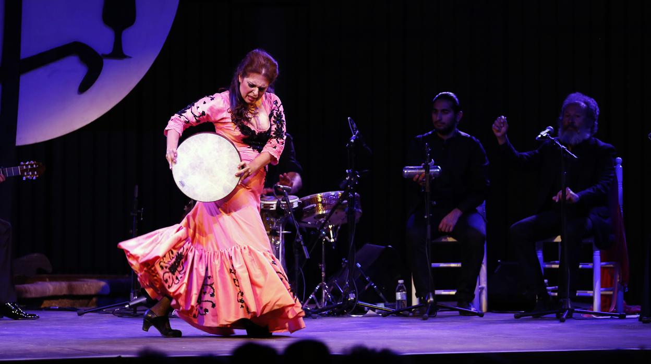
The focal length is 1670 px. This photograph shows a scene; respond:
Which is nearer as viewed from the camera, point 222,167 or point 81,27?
point 222,167

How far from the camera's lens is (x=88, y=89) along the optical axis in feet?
46.3

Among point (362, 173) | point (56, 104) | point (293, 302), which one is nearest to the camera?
point (293, 302)

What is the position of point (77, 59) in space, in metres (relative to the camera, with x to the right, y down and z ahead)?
(-2.09, -1.03, 14.05)

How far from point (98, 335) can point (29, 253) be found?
5969 mm

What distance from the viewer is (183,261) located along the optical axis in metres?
8.13

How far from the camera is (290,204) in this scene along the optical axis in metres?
11.7

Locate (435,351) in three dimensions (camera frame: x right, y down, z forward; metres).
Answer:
(0.42, 0.65, 6.44)

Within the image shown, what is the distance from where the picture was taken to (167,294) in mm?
8109

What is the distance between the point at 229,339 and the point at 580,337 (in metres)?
1.72

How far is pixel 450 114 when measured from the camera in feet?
42.2

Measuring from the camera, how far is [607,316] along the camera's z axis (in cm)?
1158

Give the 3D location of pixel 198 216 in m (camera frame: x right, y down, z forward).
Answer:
(-0.63, 0.17, 8.33)

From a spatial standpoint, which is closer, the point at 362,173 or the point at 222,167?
the point at 222,167

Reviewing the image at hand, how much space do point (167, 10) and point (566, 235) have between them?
4.91m

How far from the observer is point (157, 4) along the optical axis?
46.9ft

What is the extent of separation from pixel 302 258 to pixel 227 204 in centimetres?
609

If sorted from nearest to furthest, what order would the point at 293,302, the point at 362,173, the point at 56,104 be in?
the point at 293,302 → the point at 362,173 → the point at 56,104

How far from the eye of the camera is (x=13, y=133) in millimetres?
13523

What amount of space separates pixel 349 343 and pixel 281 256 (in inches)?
190

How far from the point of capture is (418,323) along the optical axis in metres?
10.4

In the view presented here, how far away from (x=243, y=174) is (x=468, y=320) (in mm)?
3127

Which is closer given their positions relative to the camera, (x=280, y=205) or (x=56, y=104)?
(x=280, y=205)
